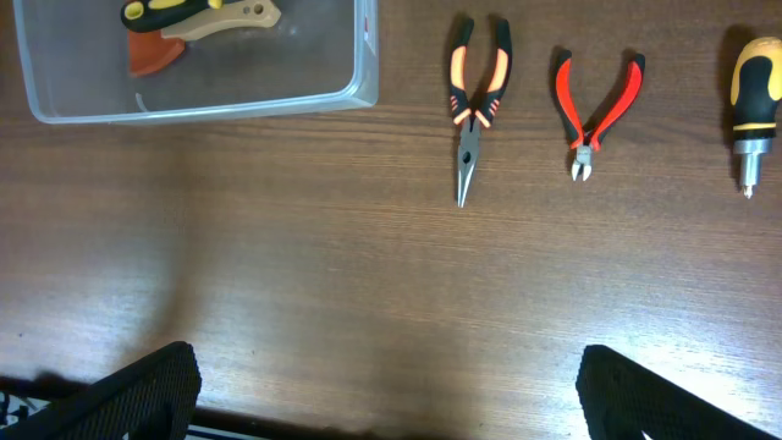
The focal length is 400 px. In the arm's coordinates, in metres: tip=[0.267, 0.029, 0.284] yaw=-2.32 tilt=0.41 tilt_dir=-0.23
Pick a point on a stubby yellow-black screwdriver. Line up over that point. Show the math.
Stubby yellow-black screwdriver: pixel (755, 89)
Where the gripper would land: (452, 232)
Gap right in the image ≈ 0.227 m
Gap up in the image ≈ 0.120 m
Image right, in the arm's axes = (cos(yaw), sin(yaw)) = (cos(-2.32), sin(-2.32)) = (-0.681, -0.732)
Image up, in the arm's axes = (-sin(yaw), cos(yaw)) = (0.732, -0.681)
Move = gap right × image right + gap up × image up = 0.227 × (-0.681, -0.732) + 0.120 × (0.732, -0.681) = (-0.067, -0.248) m
Target = tip + move = (0.267, 0.029) + (-0.067, -0.248) = (0.200, -0.219) m
Length of the move = √((-0.067)² + (-0.248)²) = 0.257 m
Lined up to begin with (within 0.02 m)? 0.257 ≥ 0.02, so no
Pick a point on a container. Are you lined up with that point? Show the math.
Container: pixel (299, 66)
Where the gripper would land: (452, 232)
Gap right in the image ≈ -0.157 m
Gap up in the image ≈ 0.164 m
Image right, in the arm's axes = (cos(yaw), sin(yaw)) = (cos(-2.32), sin(-2.32)) = (-0.681, -0.732)
Image up, in the arm's axes = (-sin(yaw), cos(yaw)) = (0.732, -0.681)
Move = gap right × image right + gap up × image up = -0.157 × (-0.681, -0.732) + 0.164 × (0.732, -0.681) = (0.227, 0.003) m
Target = tip + move = (0.267, 0.029) + (0.227, 0.003) = (0.494, 0.032) m
Length of the move = √(0.227² + 0.003²) = 0.227 m
Lined up (within 0.02 m)? 0.227 ≥ 0.02, so no
